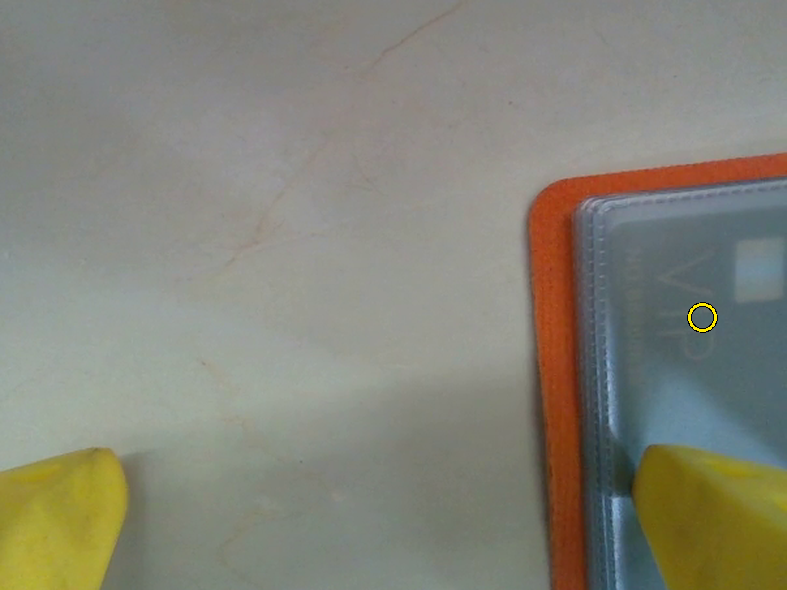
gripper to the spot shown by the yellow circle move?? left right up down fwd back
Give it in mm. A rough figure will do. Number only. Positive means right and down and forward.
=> 57, -28, 10
